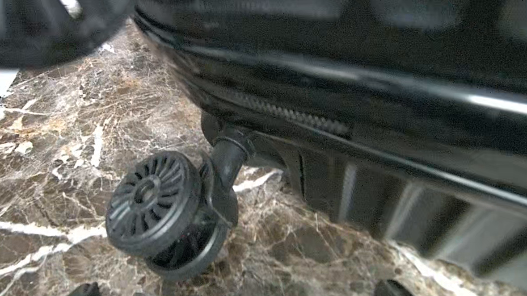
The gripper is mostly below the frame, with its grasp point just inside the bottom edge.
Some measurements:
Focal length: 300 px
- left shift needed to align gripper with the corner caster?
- Yes.
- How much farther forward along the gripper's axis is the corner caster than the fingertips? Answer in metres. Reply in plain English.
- Along where the gripper points, the separation between its tips and the corner caster is 0.043 meters.
